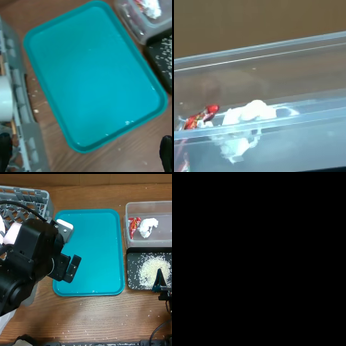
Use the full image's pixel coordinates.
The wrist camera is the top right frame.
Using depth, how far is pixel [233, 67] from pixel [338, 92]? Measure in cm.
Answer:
About 16.4 cm apart.
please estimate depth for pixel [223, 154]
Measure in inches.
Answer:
11.6 in from the camera.
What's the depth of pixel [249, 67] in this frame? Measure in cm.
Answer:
It's about 44.4 cm away.
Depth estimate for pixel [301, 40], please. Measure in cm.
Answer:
About 43.6 cm.
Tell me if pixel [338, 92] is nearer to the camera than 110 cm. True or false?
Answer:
True
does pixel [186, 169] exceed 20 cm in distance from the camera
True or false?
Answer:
True
